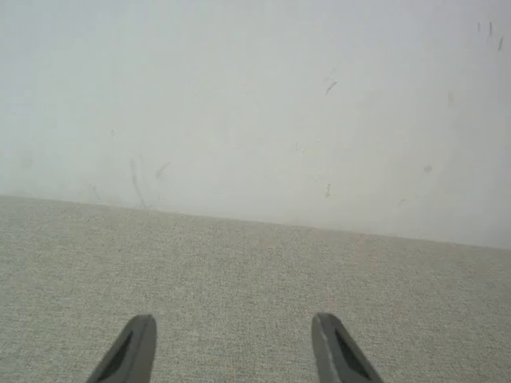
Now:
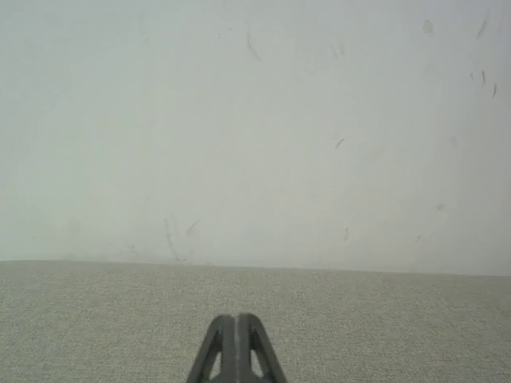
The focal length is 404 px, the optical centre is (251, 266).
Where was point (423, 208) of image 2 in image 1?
[410, 169]
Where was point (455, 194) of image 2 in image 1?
[444, 156]
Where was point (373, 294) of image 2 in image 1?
[356, 255]
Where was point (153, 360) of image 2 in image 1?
[112, 315]
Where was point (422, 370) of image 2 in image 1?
[408, 339]
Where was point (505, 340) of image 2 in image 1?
[492, 312]
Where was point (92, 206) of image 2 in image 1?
[46, 137]
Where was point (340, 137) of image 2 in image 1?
[332, 81]
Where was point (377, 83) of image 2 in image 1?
[379, 22]
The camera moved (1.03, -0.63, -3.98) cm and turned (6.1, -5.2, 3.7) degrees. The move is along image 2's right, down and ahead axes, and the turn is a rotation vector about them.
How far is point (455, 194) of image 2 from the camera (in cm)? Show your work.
In image 1: (444, 156)
Lens distortion: small
With the camera's turn undone = (444, 156) rotated by (-6.1, 5.2, -3.7) degrees = (479, 183)
Parallax in x = 479 - 455 = 24 px
Pixels from centre = 479 - 251 = 228 px
Depth = (focal length · move right - pixels from centre · move ahead) / parallax = (404 · 1.03 - 228 · (-3.98)) / 24 = (416.12 - (-907.44)) / 24 = 1323.56 / 24 = 55.1 cm
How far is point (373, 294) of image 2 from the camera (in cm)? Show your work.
In image 1: (356, 255)
Lens distortion: small
With the camera's turn undone = (356, 255) rotated by (-6.1, 5.2, -3.7) degrees = (397, 290)
Parallax in x = 397 - 373 = 24 px
Pixels from centre = 397 - 251 = 146 px
Depth = (focal length · move right - pixels from centre · move ahead) / parallax = (404 · 1.03 - 146 · (-3.98)) / 24 = (416.12 - (-581.08)) / 24 = 997.2 / 24 = 41.6 cm
